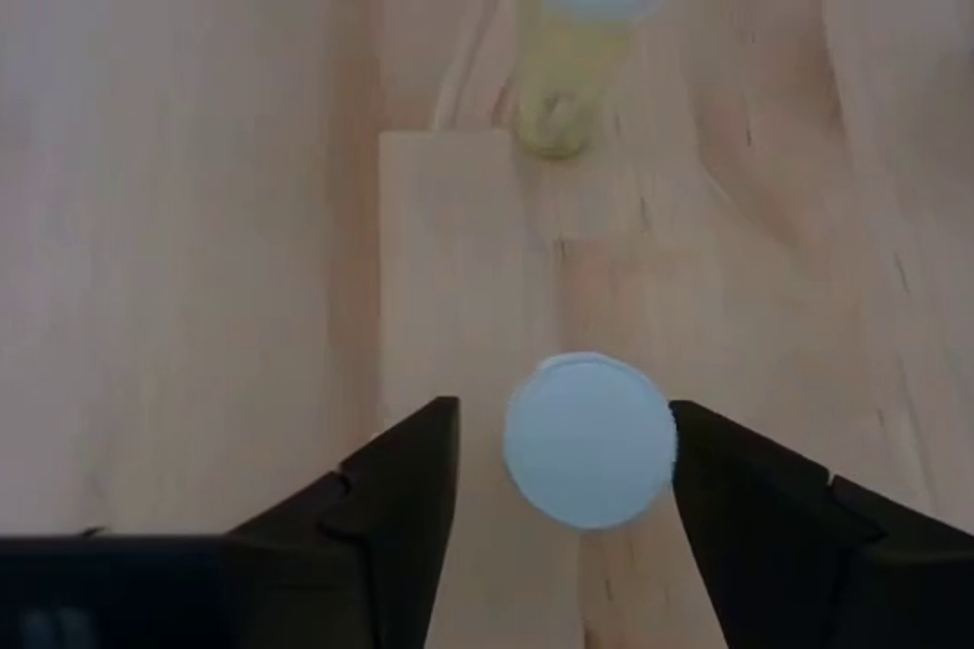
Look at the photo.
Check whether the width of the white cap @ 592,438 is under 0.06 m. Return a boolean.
true
